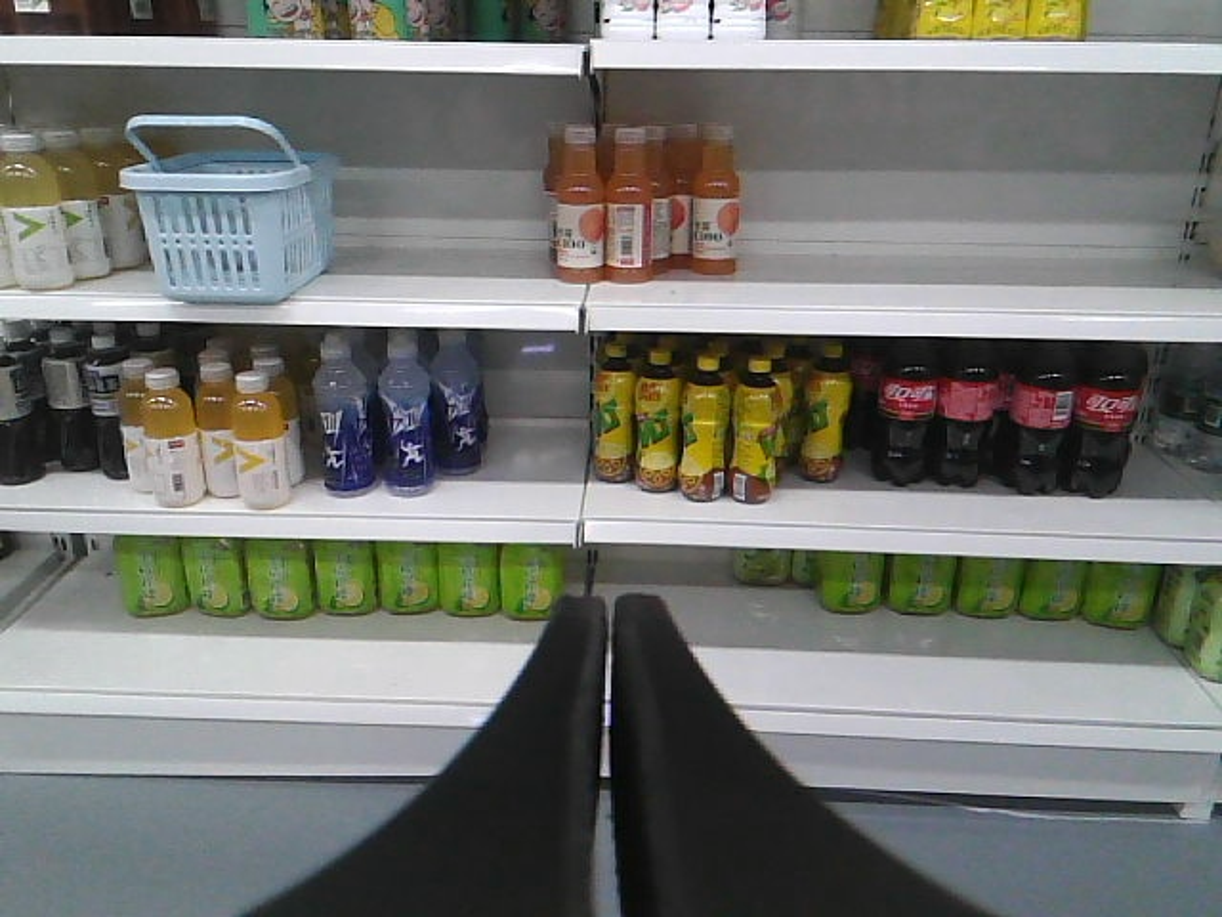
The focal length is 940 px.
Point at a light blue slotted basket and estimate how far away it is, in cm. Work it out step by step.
Pixel: (226, 213)
Edge pixels: (138, 210), (333, 210)
Apparent size = 333 - 138 = 195 px
Real size ≈ 21.1 cm
Depth = focal length · real size / apparent size = 940 · 21.1 / 195 = 101.7 cm
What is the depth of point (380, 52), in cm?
94.6
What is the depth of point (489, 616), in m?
1.30
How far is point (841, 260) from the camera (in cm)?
140.6
